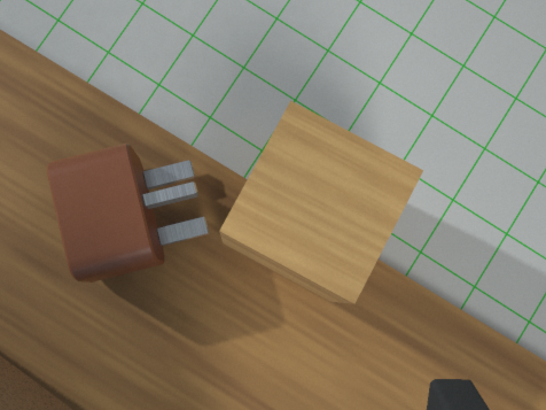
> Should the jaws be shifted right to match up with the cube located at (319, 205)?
Yes.
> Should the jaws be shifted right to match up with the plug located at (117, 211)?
No.
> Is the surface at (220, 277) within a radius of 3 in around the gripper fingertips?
No.
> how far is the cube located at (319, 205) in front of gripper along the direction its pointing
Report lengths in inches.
2.7 in.
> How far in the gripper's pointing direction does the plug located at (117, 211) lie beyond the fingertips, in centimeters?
8.0 cm.
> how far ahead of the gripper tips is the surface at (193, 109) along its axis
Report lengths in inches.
5.2 in.
